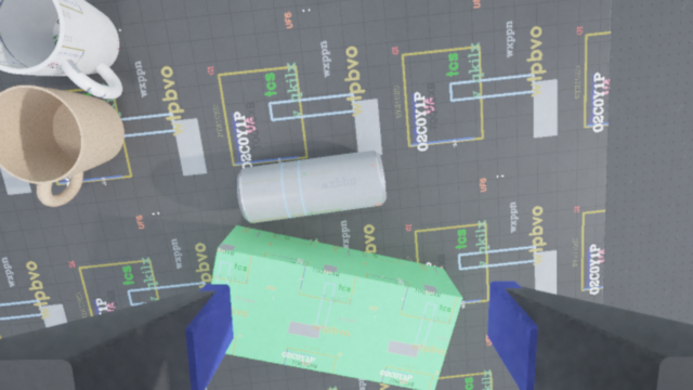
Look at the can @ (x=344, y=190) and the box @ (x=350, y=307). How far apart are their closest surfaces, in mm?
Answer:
16 mm
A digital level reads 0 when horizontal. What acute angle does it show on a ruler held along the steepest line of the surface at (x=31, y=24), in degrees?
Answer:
84 deg
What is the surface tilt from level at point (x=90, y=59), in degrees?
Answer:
85 deg
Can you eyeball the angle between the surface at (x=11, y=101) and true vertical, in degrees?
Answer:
3 deg
